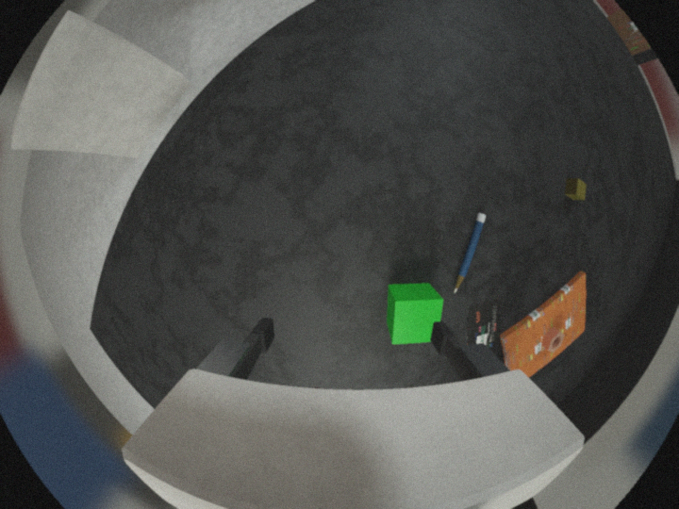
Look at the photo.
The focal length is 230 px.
Input: What depth would a depth sensor at the camera report for the book seen at x=540, y=321? Roughly is fine.
Output: Around 27 cm
Input: How far does the block seen at x=412, y=312 lie from the point of view of this shot? Roughly is fine.
Output: Around 24 cm
Input: Is the point at x=442, y=381 nearer than 20 cm to the camera or not? Return a boolean.
Output: False
Input: How far does the camera sit from the cube seen at x=575, y=188? Roughly is fine.
Output: Around 21 cm
Input: Check whether the distance from the camera to the point at x=228, y=269 is below 44 cm. Return a boolean.
Output: True
Input: Please tell me whether the pen seen at x=471, y=249 or the point at x=111, y=212 is farther from the camera.
Output: The point at x=111, y=212
